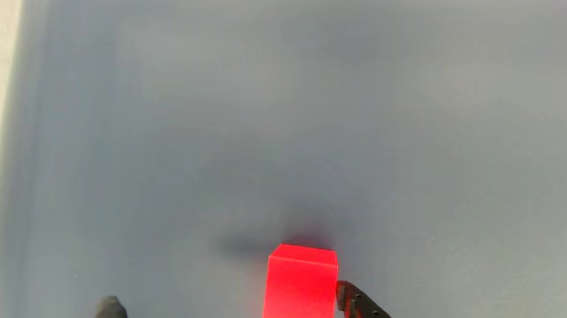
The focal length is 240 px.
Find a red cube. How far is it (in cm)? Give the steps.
Pixel: (299, 291)
Edges: (265, 286), (335, 293)
Apparent size = √((335 - 265)² + (293 - 286)²) = 70 px
Physical size ≈ 3.2 cm
Distance = focal length × physical size / apparent size = 240 × 3.2 / 70 = 11.0 cm
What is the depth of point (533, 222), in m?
0.141
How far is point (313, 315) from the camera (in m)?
0.112
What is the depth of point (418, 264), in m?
0.144
